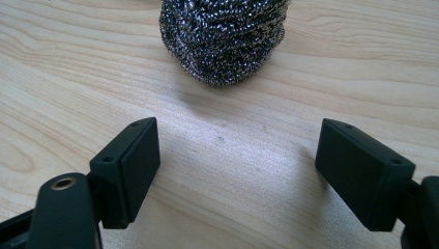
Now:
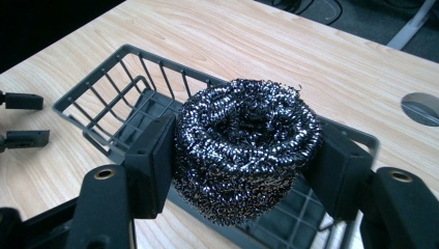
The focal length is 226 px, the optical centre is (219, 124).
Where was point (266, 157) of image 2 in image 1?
moved
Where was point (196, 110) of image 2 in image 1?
moved
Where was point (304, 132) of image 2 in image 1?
out of view
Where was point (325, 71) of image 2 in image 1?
out of view
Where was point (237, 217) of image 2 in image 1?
on the gripper
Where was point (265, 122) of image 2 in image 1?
moved
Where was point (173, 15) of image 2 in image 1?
out of view
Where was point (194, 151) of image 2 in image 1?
moved
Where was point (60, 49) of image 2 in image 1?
out of view
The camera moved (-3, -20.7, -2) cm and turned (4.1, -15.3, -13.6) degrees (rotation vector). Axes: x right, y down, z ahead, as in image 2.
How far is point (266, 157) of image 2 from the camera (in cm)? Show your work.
In image 1: it moved, so can't triangulate
Depth ≈ 6.7 cm
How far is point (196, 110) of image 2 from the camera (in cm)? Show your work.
In image 1: it moved, so can't triangulate
Depth ≈ 8.4 cm
